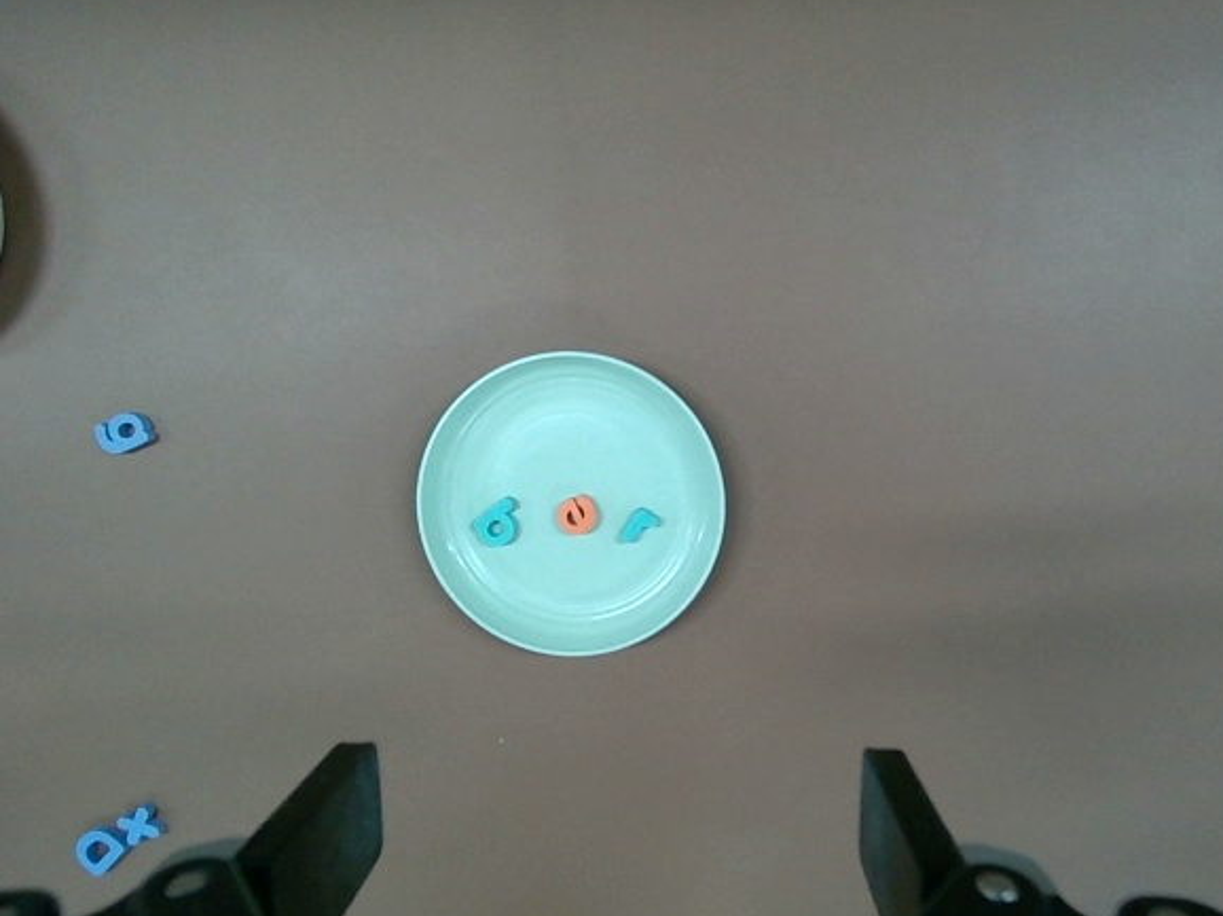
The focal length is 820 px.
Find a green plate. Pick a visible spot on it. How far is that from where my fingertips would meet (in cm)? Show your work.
Where the fingertips would meet: at (628, 766), depth ≈ 16.4 cm
Green plate: at (553, 428), depth ≈ 54.3 cm
Ahead = object depth - fingertip depth = 54.3 - 16.4 = 37.9 cm
Right of the fingertips ≈ -7.5 cm
Down from the fingertips ≈ -8.7 cm
Distance = √(ahead² + right² + down²) = √(37.9² + (-7.5)² + (-8.7)²) = 39.6 cm
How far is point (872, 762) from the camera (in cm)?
14.1
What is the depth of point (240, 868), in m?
0.113
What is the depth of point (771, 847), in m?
0.582
